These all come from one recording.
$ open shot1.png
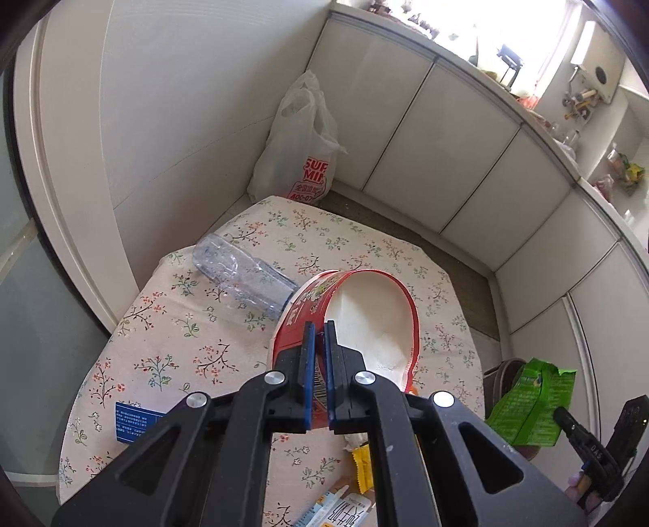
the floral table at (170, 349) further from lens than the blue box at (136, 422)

Yes

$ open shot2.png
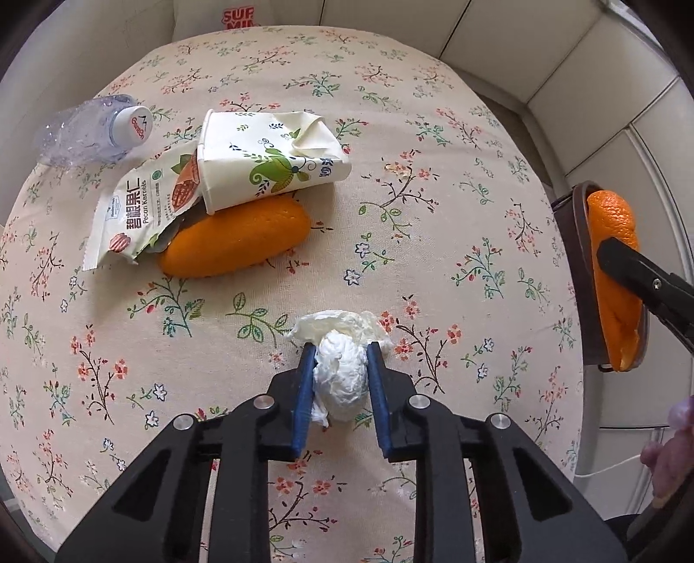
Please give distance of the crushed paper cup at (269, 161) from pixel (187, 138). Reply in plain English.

Around 11.0 centimeters, point to point.

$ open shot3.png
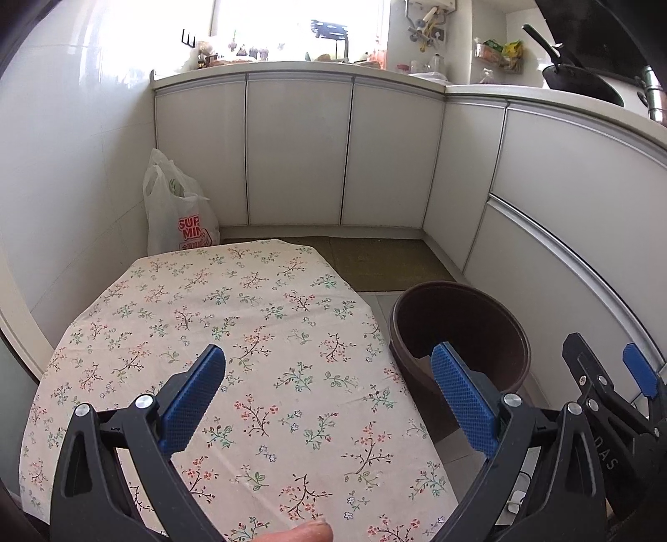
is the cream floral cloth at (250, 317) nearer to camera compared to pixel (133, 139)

Yes

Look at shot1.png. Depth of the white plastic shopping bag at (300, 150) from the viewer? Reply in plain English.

73.2 centimeters or so.

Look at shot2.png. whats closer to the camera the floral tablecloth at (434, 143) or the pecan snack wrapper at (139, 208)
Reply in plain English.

Pretty sure it's the pecan snack wrapper.

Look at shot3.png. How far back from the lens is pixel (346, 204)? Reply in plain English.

The depth is 107.2 centimeters.

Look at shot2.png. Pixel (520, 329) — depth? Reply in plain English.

16.4 centimeters.

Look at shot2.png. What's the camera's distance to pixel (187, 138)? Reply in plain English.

15.6 centimeters.

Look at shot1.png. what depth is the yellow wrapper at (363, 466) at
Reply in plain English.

Maybe 20.6 centimeters.

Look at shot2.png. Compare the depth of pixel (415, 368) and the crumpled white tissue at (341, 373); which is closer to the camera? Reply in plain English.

The crumpled white tissue at (341, 373), it seems.

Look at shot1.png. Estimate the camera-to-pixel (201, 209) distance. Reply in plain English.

The camera is 61.1 centimeters from pixel (201, 209).

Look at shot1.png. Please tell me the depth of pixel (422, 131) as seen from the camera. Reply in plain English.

It's 75.9 centimeters away.

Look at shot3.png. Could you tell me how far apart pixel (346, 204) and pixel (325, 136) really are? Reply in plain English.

30.5 centimeters

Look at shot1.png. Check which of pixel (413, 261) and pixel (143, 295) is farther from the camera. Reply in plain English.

Pixel (413, 261) is further.

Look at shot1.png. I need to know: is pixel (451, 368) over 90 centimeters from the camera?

No

